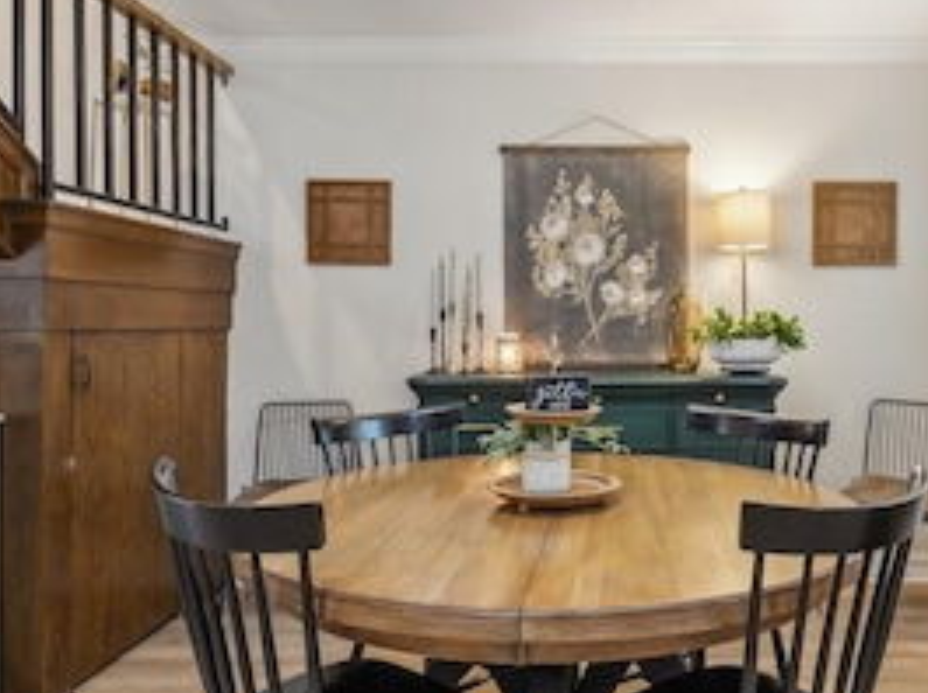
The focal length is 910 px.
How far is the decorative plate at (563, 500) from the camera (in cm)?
213.7
